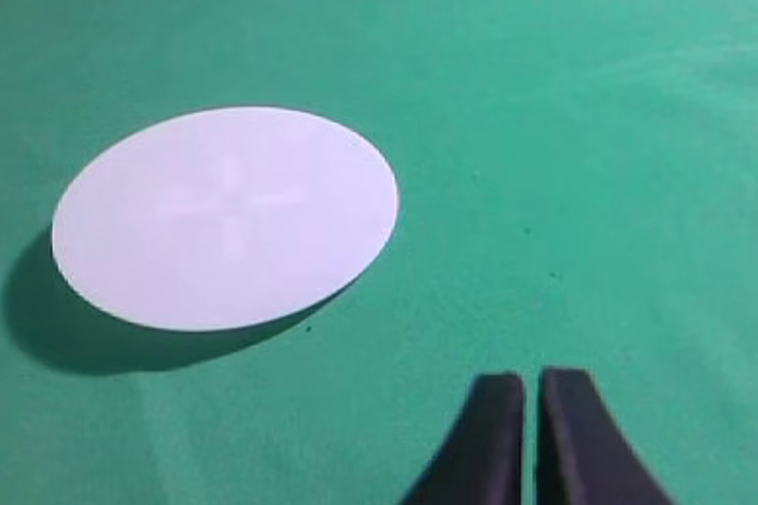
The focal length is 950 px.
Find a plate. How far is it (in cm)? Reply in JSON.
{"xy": [222, 220], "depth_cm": 33.6}
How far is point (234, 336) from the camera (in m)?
0.304
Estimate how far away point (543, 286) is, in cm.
30.7
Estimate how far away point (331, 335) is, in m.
0.300
